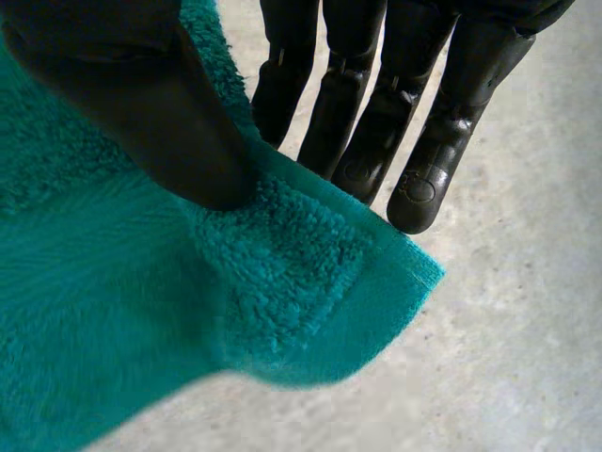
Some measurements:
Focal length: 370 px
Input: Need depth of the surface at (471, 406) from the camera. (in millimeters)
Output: That's 768mm.
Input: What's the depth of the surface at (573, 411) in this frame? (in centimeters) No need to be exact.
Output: The depth is 87cm.
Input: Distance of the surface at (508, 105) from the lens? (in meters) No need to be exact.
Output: It's 0.81m away.
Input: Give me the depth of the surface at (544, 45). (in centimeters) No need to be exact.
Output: Depth: 84cm.
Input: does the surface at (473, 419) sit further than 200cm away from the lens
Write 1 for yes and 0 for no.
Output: 0
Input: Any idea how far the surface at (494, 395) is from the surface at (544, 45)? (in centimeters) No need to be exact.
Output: About 79cm.
